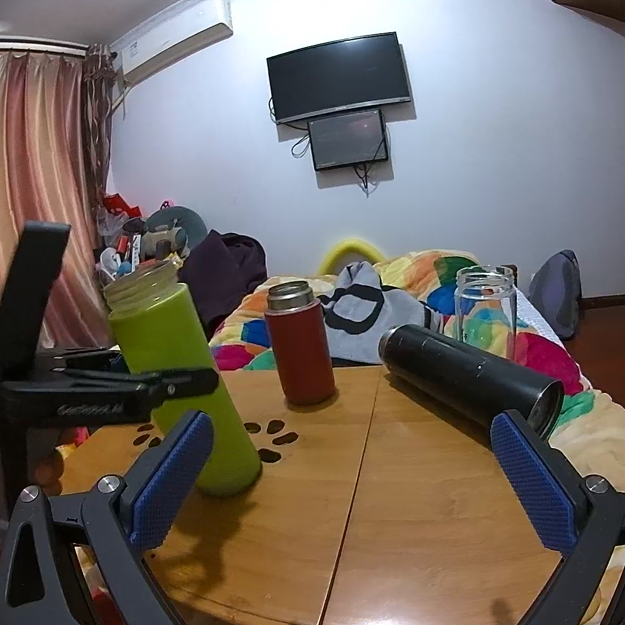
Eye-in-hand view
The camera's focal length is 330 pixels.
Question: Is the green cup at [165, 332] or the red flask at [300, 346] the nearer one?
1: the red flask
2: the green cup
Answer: 2

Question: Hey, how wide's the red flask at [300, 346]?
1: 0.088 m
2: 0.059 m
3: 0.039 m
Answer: 2

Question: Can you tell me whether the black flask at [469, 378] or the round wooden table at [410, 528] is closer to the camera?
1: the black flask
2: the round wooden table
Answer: 2

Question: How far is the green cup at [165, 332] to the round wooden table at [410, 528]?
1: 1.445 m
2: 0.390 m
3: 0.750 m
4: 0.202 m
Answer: 4

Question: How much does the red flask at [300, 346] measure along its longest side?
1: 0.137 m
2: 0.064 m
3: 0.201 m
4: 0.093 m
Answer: 1

